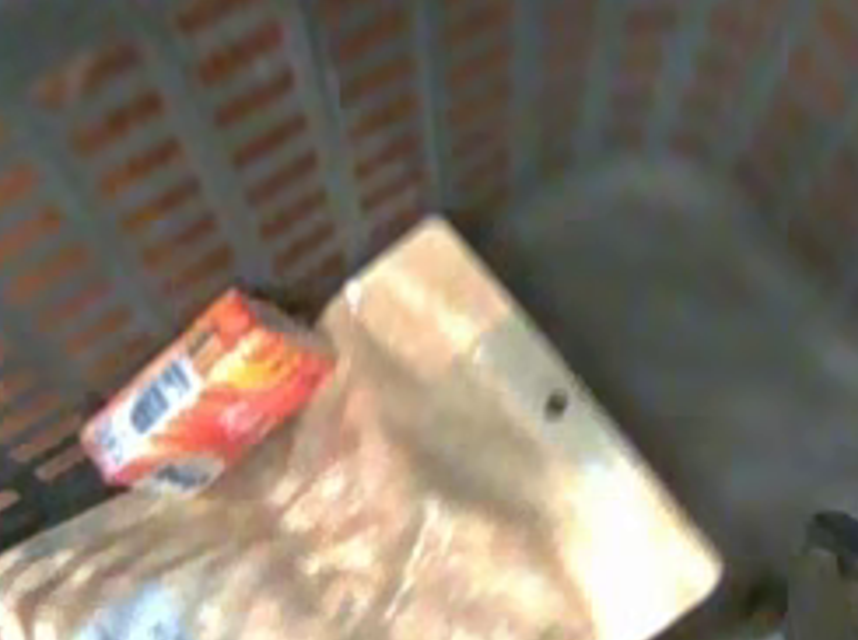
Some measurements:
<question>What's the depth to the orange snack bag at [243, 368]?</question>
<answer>approximately 362 mm</answer>
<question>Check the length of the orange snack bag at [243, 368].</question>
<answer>approximately 77 mm</answer>
